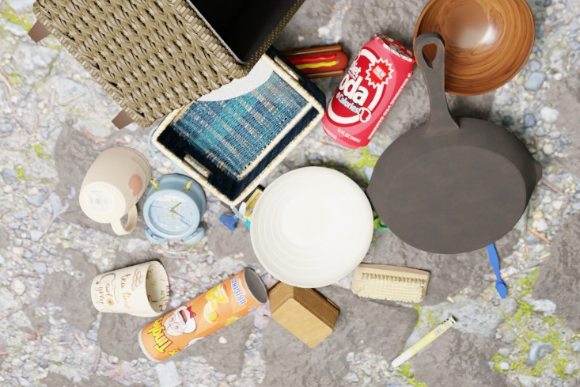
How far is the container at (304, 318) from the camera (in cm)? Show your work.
Endpoints: (271, 287), (331, 333)
Actual span ≈ 11.8 cm
Apparent span = √((331 - 271)² + (333 - 287)²) = 76 px
Focal length ≈ 730 px
Depth = focal length · actual span / apparent span = 730 · 11.8 / 76 = 113.3 cm
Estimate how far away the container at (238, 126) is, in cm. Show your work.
Endpoints: (292, 67), (188, 176)
Actual span ≈ 19.5 cm
Apparent span = √((292 - 188)² + (176 - 67)²) = 151 px
Depth = focal length · actual span / apparent span = 730 · 19.5 / 151 = 94.3 cm
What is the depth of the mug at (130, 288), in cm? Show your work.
Endpoints: (90, 288), (170, 288)
Actual span ≈ 12.5 cm
Apparent span = 170 - 90 = 80 px
Depth = focal length · actual span / apparent span = 730 · 12.5 / 80 = 114.1 cm
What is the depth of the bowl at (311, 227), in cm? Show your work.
Endpoints: (249, 228), (374, 228)
Actual span ≈ 17.9 cm
Apparent span = 374 - 249 = 125 px
Depth = focal length · actual span / apparent span = 730 · 17.9 / 125 = 104.5 cm
